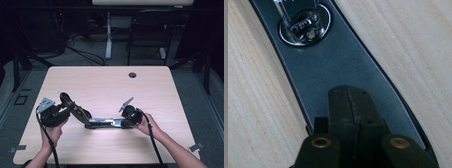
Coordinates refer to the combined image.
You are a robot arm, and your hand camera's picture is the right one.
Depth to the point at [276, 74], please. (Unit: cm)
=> 13.1 centimeters
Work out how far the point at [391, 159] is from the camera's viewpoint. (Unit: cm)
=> 6.2 centimeters
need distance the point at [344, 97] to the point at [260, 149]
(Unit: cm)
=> 6.3 centimeters
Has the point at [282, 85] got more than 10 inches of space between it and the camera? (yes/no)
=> no
